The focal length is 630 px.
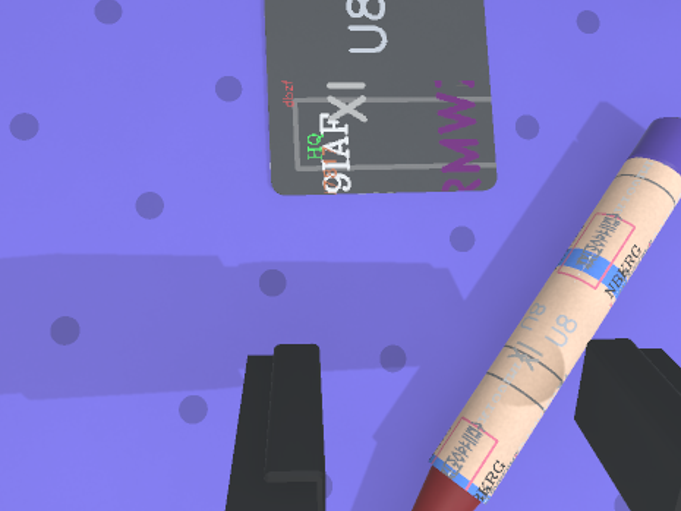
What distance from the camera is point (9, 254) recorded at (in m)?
0.13

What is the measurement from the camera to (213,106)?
5.62 inches

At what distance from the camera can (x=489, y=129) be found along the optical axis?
0.502 ft

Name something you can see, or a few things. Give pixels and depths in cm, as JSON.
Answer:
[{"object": "marker", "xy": [549, 340], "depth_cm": 13.8}, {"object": "card", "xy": [375, 37], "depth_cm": 15.0}]

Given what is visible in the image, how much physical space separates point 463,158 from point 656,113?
0.05m

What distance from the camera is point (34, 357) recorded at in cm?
13.3

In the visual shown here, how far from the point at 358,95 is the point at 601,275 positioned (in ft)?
0.22

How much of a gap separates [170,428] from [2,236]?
55 mm

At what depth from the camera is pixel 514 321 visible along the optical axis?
15.2 cm

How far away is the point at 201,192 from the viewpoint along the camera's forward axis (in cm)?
14.1

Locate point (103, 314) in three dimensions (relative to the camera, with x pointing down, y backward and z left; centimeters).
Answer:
(1.3, -13.6, 5.2)

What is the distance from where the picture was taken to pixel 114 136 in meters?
0.14

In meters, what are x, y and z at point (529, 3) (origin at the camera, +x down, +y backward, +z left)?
(-0.063, -0.158, -0.047)

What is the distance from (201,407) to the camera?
0.14m
